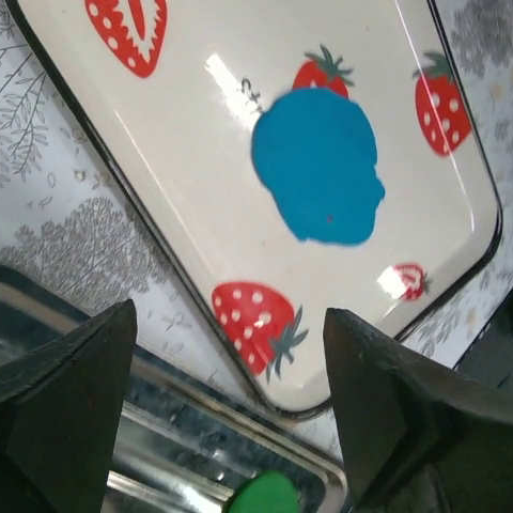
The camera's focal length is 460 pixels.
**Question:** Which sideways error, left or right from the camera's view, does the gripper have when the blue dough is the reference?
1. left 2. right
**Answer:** 1.

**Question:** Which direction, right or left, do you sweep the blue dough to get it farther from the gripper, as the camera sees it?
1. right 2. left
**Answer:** 1.

